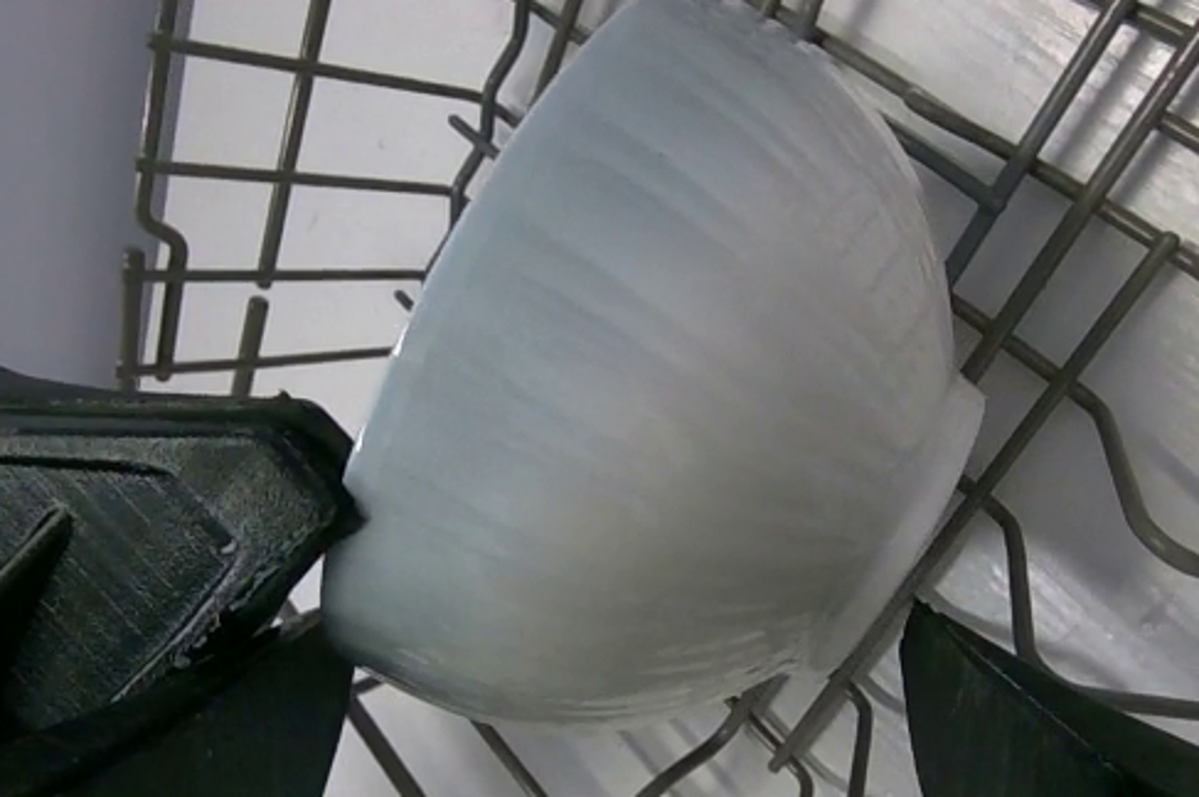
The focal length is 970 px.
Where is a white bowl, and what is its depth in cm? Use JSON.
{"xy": [668, 436], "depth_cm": 10.4}
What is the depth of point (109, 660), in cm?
12.1
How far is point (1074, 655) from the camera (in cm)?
19.4
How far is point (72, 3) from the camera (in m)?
0.408
